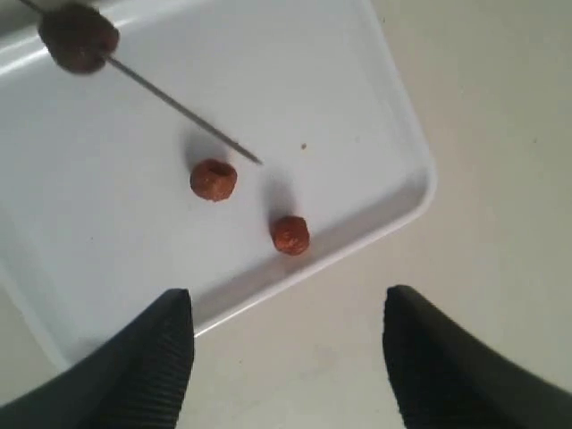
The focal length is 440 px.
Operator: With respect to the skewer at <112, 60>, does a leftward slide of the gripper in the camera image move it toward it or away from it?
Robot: Toward it
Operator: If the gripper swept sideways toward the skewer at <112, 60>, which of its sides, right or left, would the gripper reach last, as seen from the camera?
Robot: Left
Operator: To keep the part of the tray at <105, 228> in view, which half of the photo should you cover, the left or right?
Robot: Right
